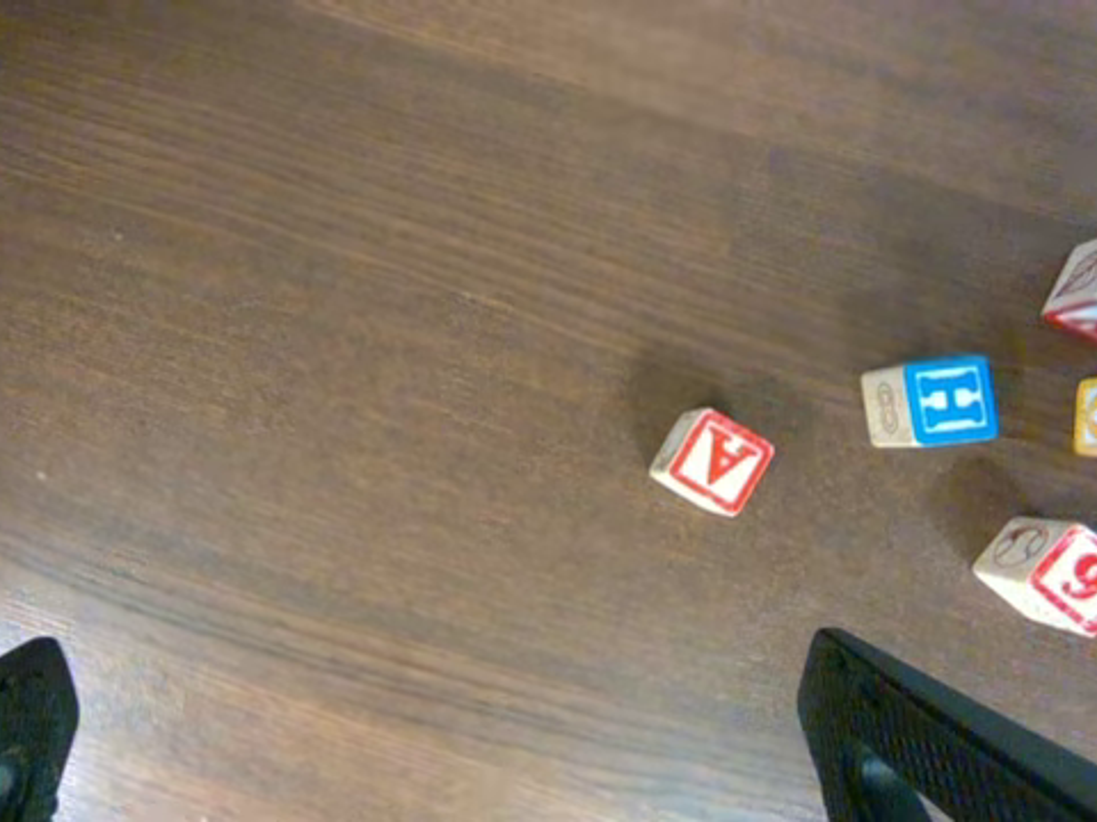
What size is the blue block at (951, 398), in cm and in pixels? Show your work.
Physical size ~ 3.2 cm
Opposite edges: (947, 356), (956, 444)
Size in pixels = sqrt((956 - 947)**2 + (444 - 356)**2) = 88 px
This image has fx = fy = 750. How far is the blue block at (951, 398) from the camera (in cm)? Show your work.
Depth = focal length * physical size / size in pixels = 750 * 3.2 / 88 = 27.3 cm
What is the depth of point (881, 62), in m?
0.308
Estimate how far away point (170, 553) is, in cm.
31.1
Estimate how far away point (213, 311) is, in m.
0.317
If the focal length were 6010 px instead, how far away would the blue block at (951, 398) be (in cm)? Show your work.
Depth = focal length * physical size / size in pixels = 6010 * 3.2 / 88 = 218.5 cm
